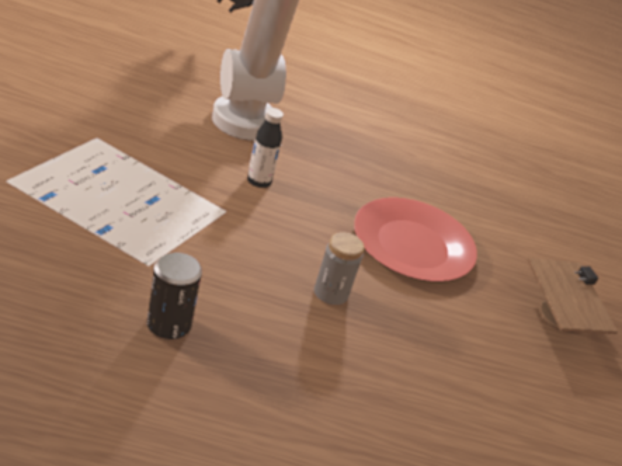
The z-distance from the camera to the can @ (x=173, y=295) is 1.16 m.
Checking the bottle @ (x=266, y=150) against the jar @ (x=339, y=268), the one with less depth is the jar.
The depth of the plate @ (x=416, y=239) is 1.55 m.
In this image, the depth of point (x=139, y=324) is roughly 1.23 m.
